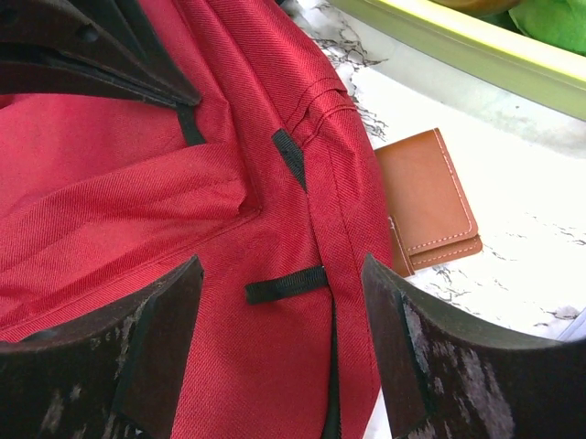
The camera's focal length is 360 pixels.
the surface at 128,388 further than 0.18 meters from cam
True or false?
false
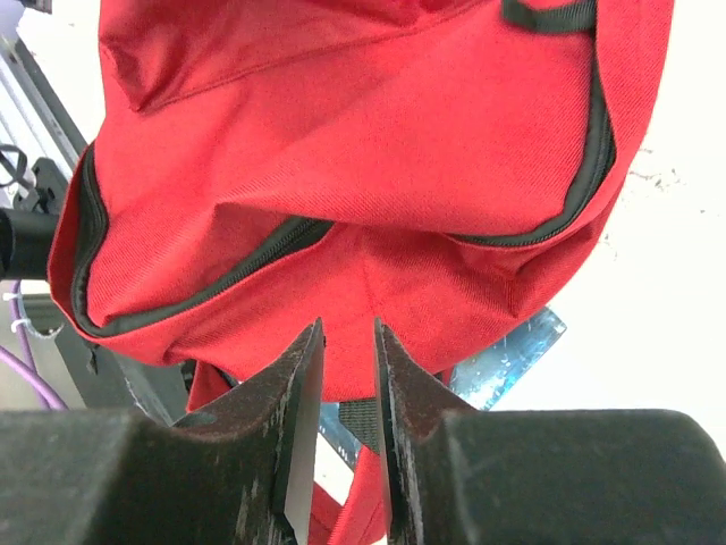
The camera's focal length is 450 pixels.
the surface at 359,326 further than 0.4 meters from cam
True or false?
false
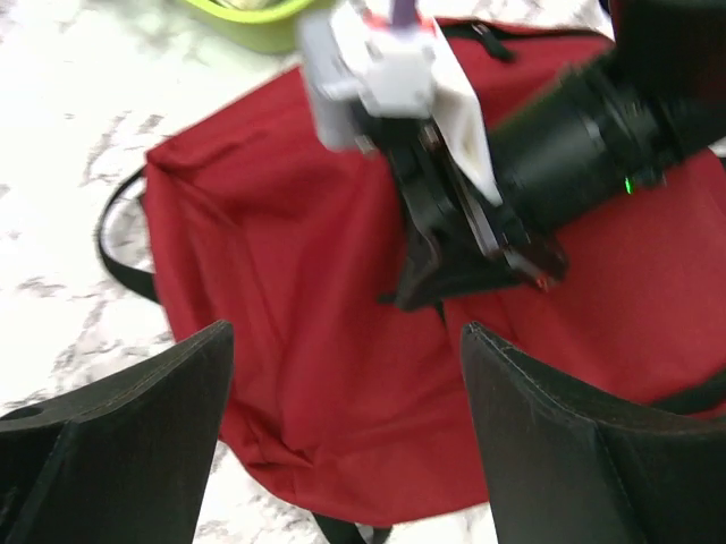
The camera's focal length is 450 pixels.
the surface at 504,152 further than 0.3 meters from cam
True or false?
false
